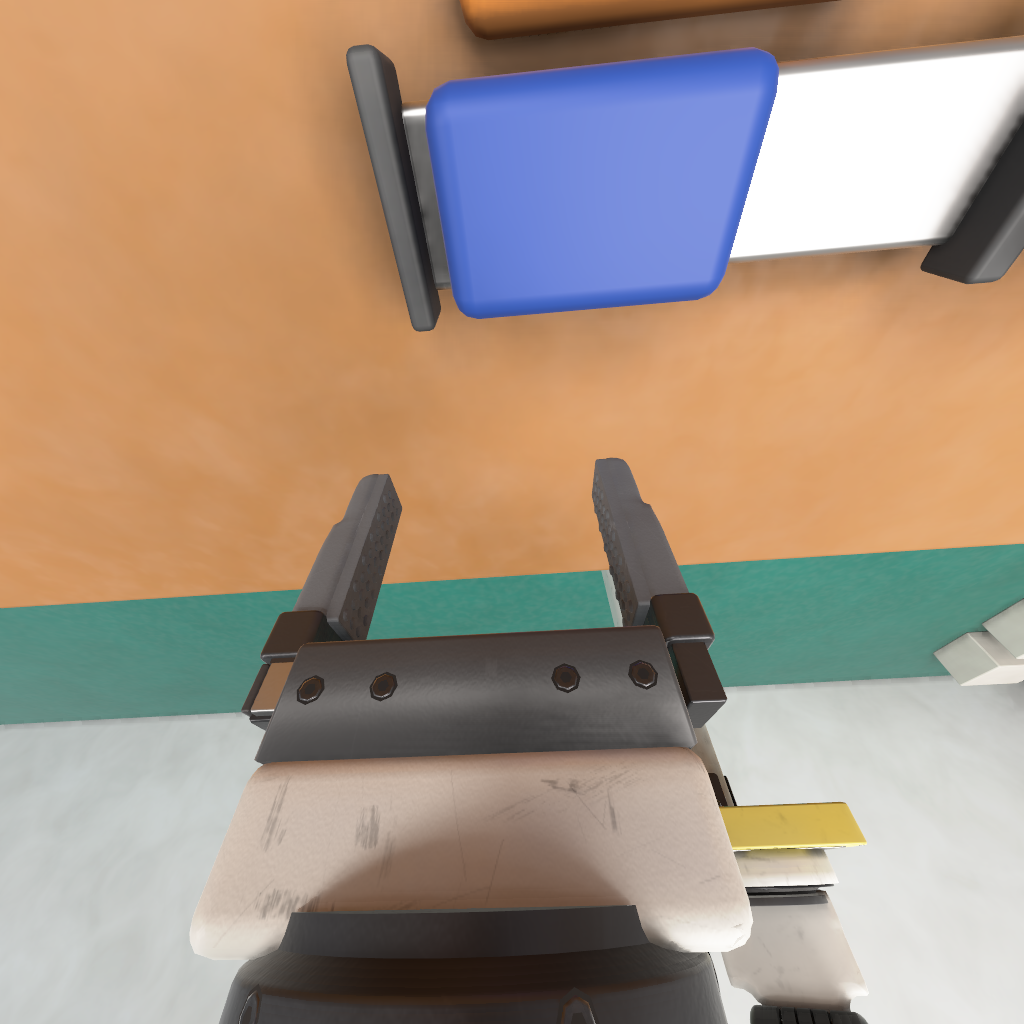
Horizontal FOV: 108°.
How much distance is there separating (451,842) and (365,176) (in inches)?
8.41

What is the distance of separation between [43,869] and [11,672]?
129.5 centimetres

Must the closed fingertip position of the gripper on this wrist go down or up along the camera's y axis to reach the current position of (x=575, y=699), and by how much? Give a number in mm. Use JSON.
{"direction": "down", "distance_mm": 40}

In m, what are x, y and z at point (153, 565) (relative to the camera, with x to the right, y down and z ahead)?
(-0.315, 0.047, 0.325)

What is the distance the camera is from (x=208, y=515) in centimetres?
28.4

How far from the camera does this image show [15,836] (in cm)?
252.5

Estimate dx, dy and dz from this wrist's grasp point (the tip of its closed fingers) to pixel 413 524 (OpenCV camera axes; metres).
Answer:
(-0.073, 0.020, 0.166)

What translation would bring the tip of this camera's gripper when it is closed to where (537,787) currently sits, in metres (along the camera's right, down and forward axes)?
(0.010, 0.048, -0.078)

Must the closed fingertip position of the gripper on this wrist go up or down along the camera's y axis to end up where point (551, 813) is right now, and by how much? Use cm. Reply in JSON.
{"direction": "down", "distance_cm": 5.0}

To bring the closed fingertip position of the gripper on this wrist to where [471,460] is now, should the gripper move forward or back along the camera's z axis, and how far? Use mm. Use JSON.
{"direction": "forward", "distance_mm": 123}

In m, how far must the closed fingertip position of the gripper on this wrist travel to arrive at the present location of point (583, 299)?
0.067

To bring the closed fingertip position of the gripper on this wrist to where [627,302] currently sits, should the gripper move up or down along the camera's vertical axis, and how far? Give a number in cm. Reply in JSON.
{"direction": "up", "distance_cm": 6.0}

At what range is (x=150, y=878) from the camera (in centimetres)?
232.3

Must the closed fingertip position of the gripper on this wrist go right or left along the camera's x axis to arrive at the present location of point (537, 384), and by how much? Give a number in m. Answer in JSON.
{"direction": "right", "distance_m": 0.021}

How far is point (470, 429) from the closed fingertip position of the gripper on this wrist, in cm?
11.6

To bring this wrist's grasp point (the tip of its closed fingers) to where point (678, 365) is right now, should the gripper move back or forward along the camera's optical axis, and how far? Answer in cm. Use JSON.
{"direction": "forward", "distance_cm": 8.0}

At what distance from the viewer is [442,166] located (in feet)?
0.321

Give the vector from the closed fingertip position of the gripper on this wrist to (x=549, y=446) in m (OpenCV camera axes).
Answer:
(0.031, -0.034, 0.117)

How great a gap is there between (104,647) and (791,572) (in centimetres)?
379.7

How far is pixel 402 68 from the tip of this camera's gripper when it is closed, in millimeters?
151
